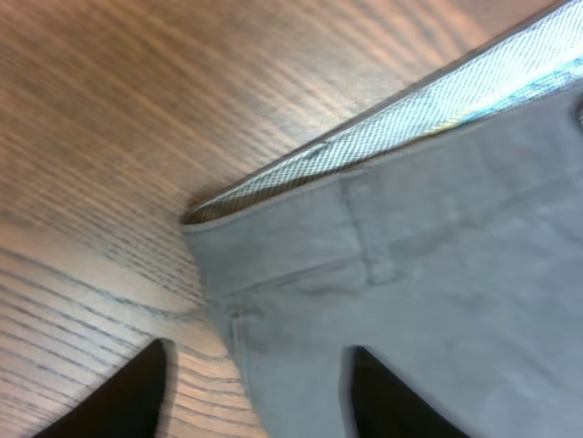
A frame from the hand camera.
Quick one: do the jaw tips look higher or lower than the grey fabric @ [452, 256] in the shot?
lower
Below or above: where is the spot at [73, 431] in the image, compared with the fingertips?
below
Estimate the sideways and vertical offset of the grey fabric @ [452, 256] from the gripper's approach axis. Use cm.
9.0 right, 2.4 down
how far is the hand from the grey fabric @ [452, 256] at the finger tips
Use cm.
12.8
